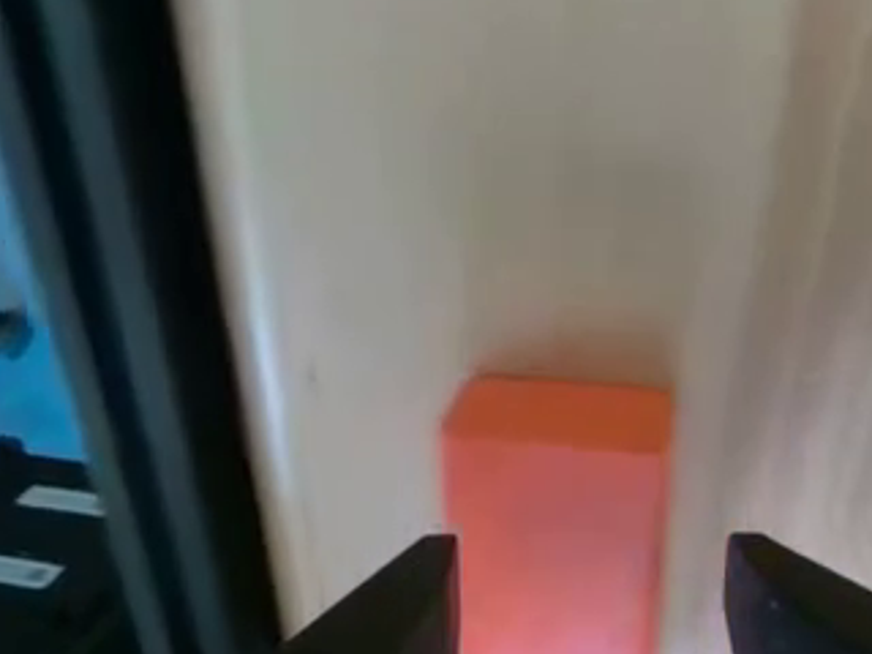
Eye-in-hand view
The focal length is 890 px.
From the lens, the small red rectangular block at pixel (557, 448) is about 4 inches away.
